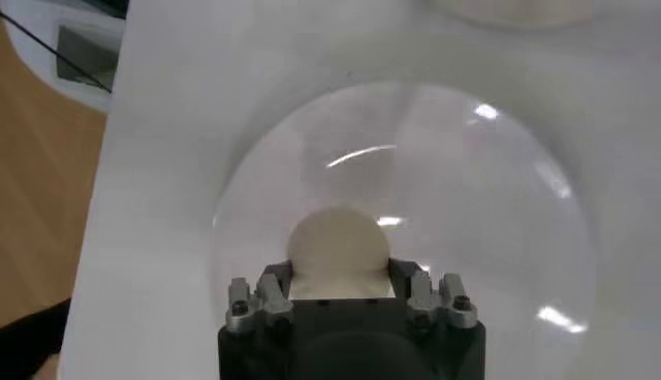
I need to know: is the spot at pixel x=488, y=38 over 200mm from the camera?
Yes.
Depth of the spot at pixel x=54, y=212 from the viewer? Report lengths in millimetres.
1043
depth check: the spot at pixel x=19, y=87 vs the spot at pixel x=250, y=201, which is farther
spot at pixel x=19, y=87
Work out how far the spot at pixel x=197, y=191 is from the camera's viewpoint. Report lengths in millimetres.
301
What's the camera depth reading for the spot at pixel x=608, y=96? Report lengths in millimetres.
289
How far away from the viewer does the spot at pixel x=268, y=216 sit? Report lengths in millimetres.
284
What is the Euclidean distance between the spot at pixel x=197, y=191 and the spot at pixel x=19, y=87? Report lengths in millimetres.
1146
